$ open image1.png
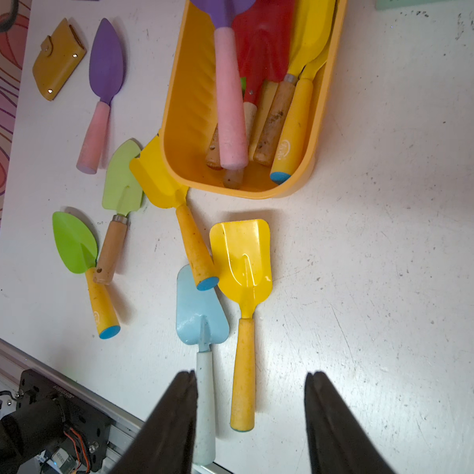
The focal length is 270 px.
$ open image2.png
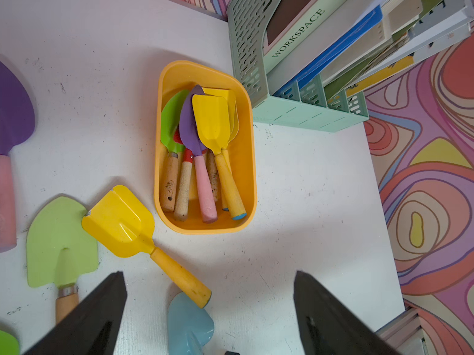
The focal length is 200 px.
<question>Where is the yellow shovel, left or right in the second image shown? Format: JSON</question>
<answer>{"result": "left"}</answer>
